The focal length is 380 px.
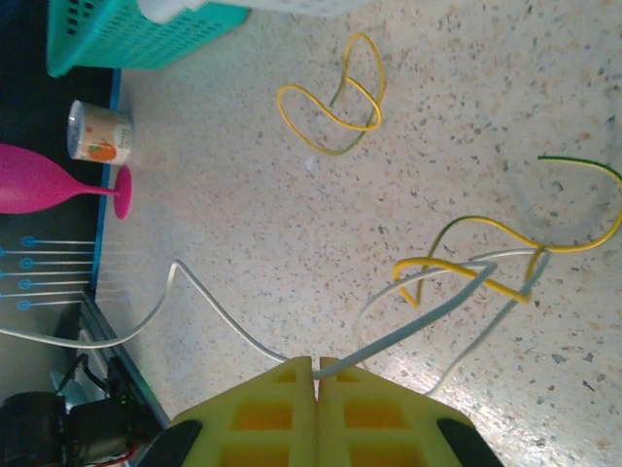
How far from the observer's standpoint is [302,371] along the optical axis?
0.272 feet

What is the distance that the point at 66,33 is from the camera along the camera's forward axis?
393mm

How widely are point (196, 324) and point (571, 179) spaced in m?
0.313

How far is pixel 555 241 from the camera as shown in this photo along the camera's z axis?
144 mm

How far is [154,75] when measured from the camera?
1.506 ft

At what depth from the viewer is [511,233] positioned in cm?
15.5

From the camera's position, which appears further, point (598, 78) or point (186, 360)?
point (186, 360)

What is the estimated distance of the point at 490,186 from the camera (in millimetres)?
163

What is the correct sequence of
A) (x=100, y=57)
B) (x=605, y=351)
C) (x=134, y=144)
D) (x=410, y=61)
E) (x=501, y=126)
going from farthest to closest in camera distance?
(x=134, y=144)
(x=100, y=57)
(x=410, y=61)
(x=501, y=126)
(x=605, y=351)

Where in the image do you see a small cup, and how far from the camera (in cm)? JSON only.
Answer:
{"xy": [97, 131], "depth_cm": 47.4}

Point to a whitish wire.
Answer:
(225, 314)

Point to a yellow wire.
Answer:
(438, 262)

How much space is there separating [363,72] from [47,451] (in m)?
0.438

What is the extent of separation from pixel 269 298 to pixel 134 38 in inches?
9.40

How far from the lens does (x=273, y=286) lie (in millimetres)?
271

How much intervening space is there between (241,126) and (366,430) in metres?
0.284

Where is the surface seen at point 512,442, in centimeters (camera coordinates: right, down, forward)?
(8.1, 8.3, 15.2)

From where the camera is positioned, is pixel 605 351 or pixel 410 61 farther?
pixel 410 61

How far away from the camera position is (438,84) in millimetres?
182

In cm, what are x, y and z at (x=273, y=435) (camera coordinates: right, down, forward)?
(-0.6, 3.1, 6.0)
